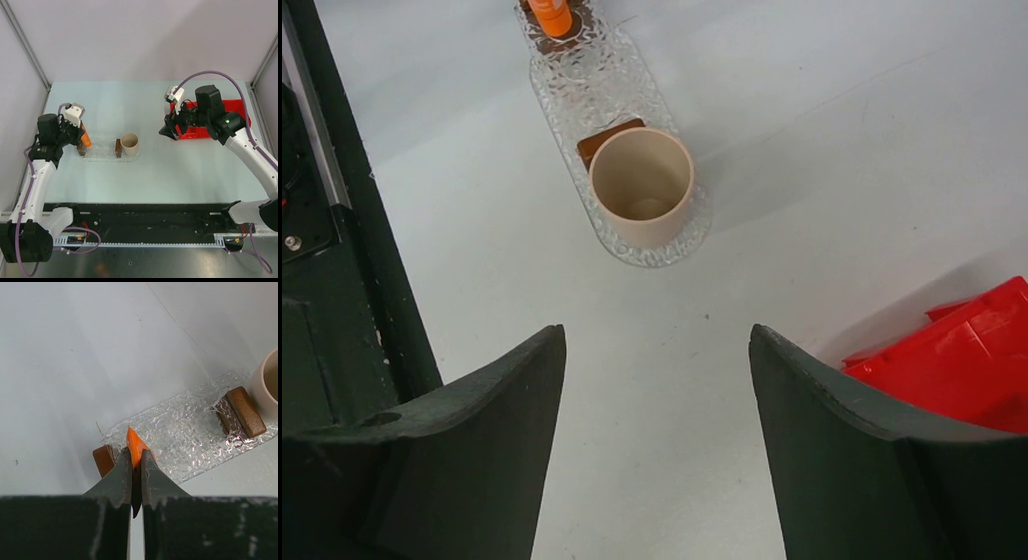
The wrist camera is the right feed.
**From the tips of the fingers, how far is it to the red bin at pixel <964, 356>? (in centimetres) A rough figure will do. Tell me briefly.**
From the end effector fingertips to the red bin at pixel <964, 356> it is 37 cm.

